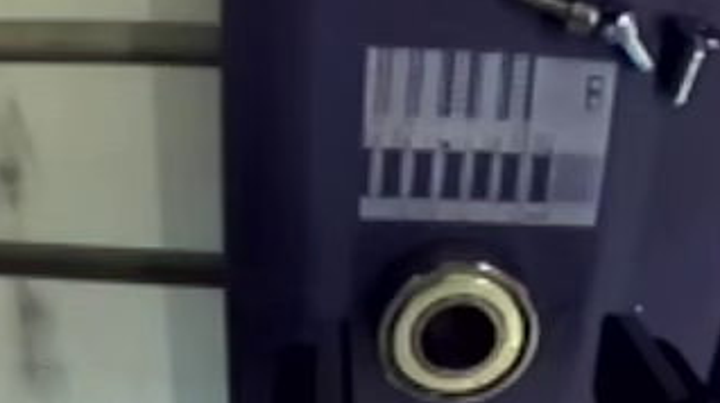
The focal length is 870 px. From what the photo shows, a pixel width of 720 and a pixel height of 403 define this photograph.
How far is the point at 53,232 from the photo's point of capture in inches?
7.16

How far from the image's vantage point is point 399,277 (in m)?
0.18

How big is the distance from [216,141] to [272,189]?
2.1 cm

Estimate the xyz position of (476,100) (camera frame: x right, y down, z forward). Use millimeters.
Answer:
(23, -20, 169)

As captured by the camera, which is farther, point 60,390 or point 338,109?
point 60,390

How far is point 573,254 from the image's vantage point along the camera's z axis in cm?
18.3

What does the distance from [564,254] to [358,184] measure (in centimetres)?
4.7

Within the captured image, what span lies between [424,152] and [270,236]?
3.5cm

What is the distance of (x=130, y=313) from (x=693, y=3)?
0.455 ft

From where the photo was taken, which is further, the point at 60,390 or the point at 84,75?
the point at 60,390

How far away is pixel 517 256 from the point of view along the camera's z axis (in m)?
0.18

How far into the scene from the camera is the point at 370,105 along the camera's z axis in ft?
0.55

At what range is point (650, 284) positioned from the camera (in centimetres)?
18.7

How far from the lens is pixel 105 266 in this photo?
19.0cm

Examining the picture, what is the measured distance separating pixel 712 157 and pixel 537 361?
0.199ft

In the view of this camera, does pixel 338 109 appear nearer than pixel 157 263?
Yes

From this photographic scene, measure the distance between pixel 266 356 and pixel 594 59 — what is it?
0.09 meters

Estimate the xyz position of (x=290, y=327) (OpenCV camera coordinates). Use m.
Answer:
(-0.014, 0.026, 0.180)

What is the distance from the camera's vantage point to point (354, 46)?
0.537ft

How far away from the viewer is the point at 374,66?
16.5 cm

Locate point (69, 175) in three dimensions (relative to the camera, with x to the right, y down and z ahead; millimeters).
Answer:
(-61, -6, 177)
